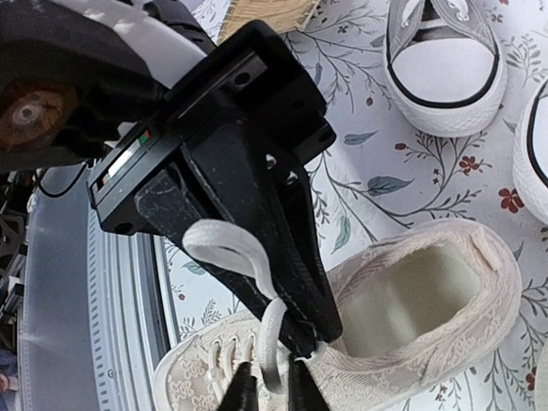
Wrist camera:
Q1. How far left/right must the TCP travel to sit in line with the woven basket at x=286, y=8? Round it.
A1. 0.02 m right, roughly.

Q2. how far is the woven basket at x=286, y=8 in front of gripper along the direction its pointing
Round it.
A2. I'd say 0.32 m.

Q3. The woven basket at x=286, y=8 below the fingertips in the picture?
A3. No.

